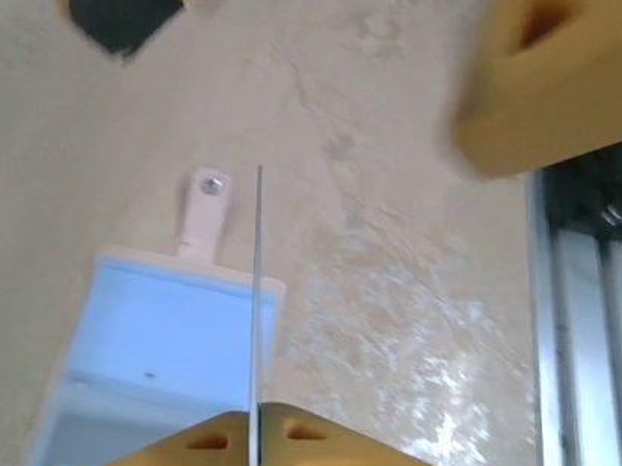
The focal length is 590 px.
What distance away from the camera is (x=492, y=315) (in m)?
0.337

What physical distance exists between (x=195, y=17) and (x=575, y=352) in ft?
1.088

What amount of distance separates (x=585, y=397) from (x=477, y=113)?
30.4cm

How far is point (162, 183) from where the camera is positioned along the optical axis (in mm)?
345

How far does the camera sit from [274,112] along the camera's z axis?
38.8 centimetres

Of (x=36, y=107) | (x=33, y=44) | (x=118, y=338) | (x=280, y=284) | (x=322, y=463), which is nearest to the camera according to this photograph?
(x=322, y=463)

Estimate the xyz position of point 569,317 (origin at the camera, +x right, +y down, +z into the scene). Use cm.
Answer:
(14.3, 4.7, 34.5)

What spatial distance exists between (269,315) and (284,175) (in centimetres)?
9.4

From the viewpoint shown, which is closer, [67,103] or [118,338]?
[118,338]

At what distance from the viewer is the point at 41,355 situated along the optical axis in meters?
0.280

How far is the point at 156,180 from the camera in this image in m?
0.346

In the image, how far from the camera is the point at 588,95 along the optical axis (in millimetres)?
58

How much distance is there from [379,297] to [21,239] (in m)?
0.200

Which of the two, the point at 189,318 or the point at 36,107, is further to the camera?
the point at 36,107

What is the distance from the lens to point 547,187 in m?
0.389

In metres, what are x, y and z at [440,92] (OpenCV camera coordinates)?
(0.090, -0.099, 0.423)

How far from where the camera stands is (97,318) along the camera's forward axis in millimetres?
291
